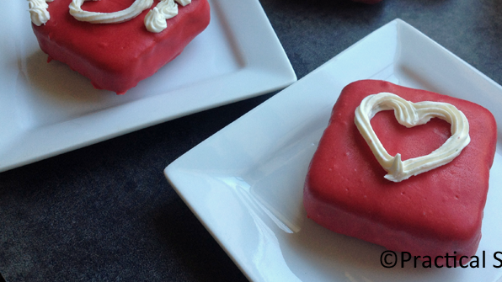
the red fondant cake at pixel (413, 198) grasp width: 7 centimetres
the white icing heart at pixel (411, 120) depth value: 32 centimetres
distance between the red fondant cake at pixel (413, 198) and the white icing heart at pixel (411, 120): 4 centimetres
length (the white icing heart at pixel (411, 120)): 5 centimetres
